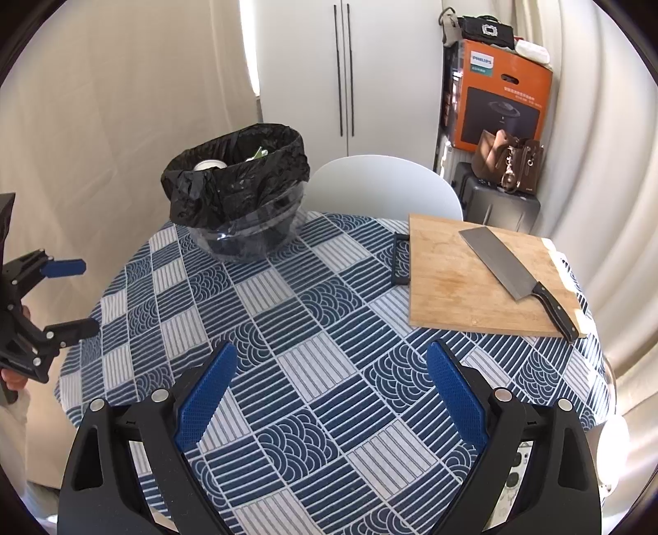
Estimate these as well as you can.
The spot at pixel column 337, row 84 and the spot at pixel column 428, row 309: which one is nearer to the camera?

the spot at pixel column 428, row 309

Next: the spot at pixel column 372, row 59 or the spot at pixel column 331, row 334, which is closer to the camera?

the spot at pixel column 331, row 334

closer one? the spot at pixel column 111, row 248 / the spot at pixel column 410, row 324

the spot at pixel column 410, row 324

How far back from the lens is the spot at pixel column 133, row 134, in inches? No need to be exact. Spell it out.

twenty-one inches

